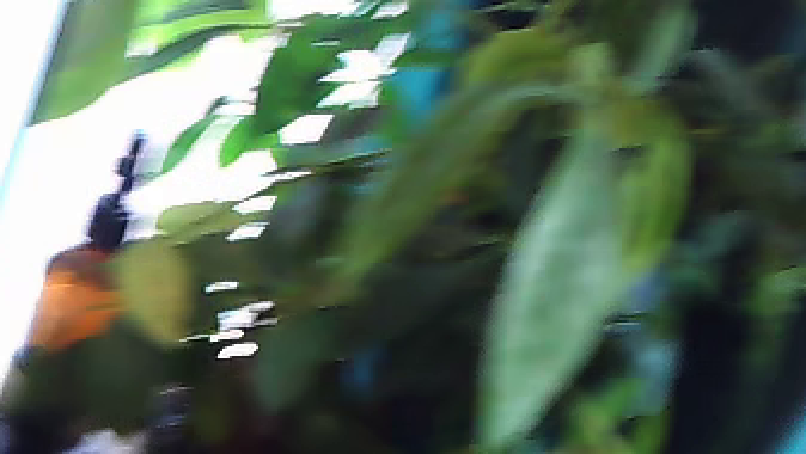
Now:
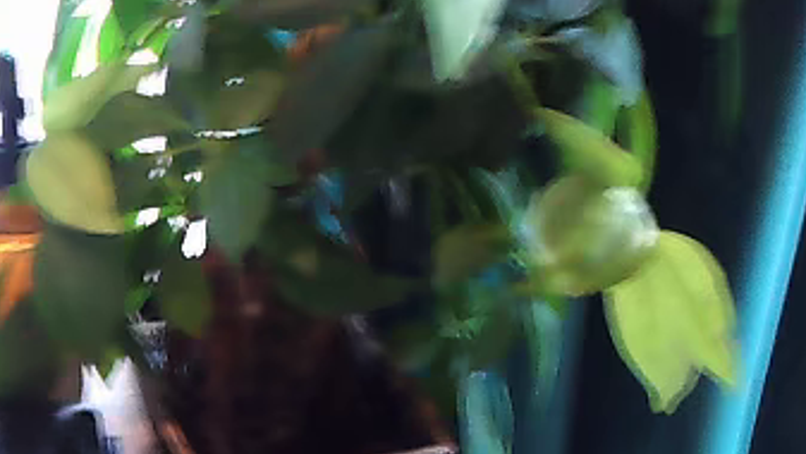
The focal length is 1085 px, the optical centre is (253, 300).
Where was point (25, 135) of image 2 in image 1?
[133, 206]
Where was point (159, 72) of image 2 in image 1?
[266, 222]
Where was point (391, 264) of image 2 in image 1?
[398, 439]
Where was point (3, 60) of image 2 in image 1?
[137, 138]
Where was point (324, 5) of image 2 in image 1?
[423, 235]
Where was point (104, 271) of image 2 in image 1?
[152, 367]
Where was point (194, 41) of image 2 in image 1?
[305, 217]
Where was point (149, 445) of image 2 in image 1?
out of view
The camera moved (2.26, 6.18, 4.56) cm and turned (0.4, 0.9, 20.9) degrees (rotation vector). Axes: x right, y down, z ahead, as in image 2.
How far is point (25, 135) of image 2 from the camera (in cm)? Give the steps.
Match in image 1: (133, 206)
Lens distortion: small
Without the rotation = (133, 206) rotated by (-0.4, -0.9, -20.9) degrees = (92, 265)
Parallax in y = 265 - 135 = 130 px
Pixels from centre = 265 - 300 = -35 px
Depth = (focal length * move down - pixels from centre * move ahead) / parallax = (1085 * 6.18 - (-35) * 4.56) / 130 = (6705.3 - (-159.6)) / 130 = 6864.9 / 130 = 52.8 cm
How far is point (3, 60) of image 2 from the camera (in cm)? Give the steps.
Match in image 1: (137, 138)
Lens distortion: small
Without the rotation = (137, 138) rotated by (-0.4, -0.9, -20.9) degrees = (71, 200)
Parallax in y = 200 - 60 = 140 px
Pixels from centre = 200 - 300 = -100 px
Depth = (focal length * move down - pixels from centre * move ahead) / parallax = (1085 * 6.18 - (-100) * 4.56) / 140 = (6705.3 - (-456)) / 140 = 7161.3 / 140 = 51.2 cm
